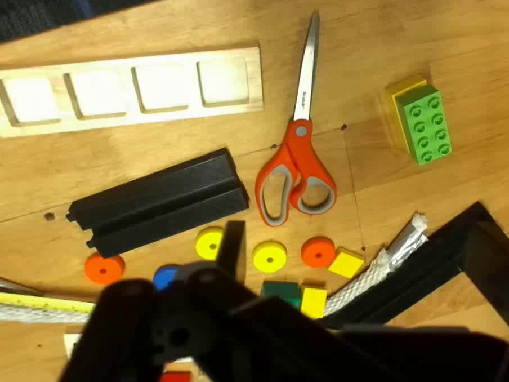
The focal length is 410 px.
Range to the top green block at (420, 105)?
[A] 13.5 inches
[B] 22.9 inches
A
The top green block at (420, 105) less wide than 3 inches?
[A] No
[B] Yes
B
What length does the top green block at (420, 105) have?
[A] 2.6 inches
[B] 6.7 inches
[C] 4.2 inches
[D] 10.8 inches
A
